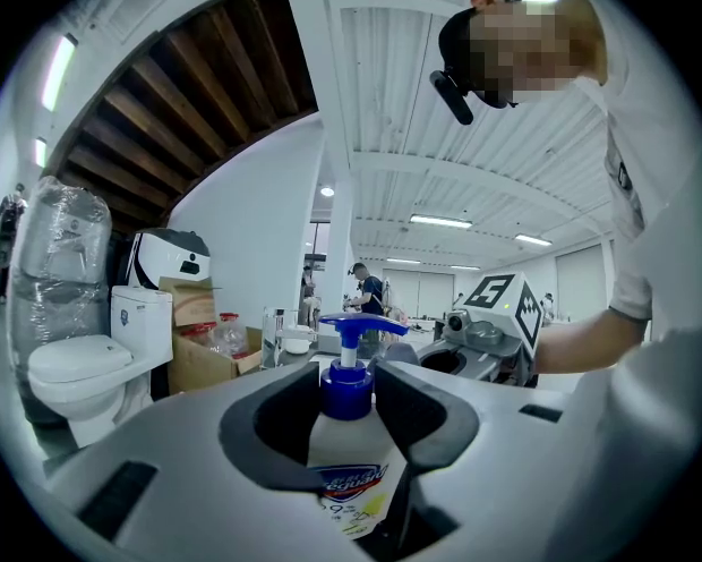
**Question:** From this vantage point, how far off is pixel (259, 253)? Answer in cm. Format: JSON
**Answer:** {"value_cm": 118.4}

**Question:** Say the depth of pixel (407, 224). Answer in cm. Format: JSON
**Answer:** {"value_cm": 365.1}

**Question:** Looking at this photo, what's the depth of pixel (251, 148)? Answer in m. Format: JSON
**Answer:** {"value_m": 1.339}

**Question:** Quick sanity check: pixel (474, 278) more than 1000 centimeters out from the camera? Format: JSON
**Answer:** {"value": false}

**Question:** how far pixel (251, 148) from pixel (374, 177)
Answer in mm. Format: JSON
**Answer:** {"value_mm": 1735}

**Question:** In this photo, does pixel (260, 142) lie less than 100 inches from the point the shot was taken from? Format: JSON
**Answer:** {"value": true}

